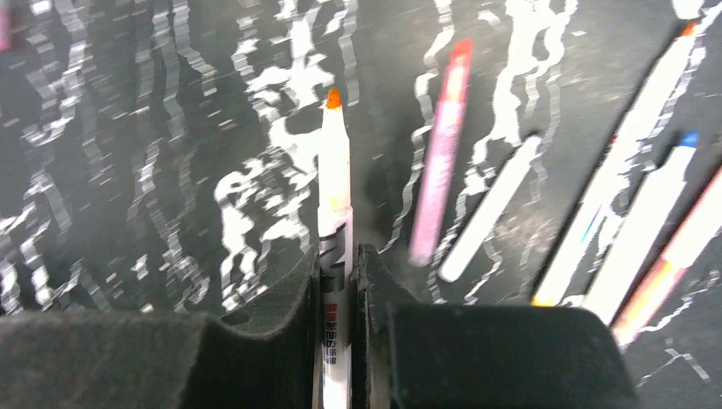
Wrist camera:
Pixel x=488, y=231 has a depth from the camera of 17.9 centimetres.
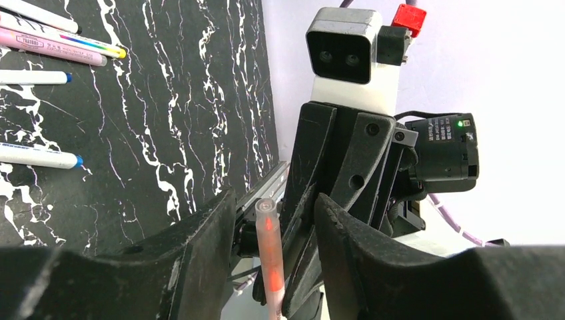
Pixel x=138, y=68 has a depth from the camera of 30.8 centimetres.
